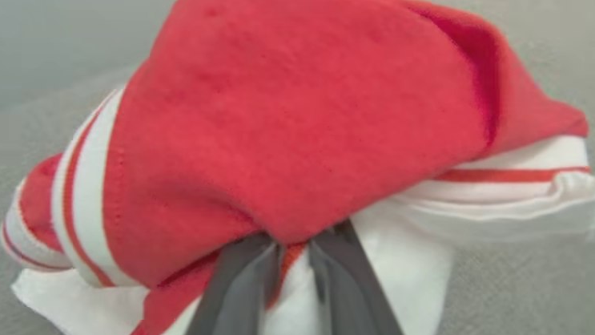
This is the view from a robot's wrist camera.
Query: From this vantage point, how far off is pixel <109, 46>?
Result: Somewhere near 52.5 centimeters.
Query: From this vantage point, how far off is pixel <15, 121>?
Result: Somewhere near 27.6 centimeters.
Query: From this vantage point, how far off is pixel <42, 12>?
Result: Somewhere near 45.4 centimeters.
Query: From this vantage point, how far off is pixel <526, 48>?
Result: Somewhere near 37.0 centimeters.
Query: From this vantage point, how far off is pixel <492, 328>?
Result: Somewhere near 21.1 centimeters.
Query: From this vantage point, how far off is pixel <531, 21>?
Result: Somewhere near 40.9 centimeters.
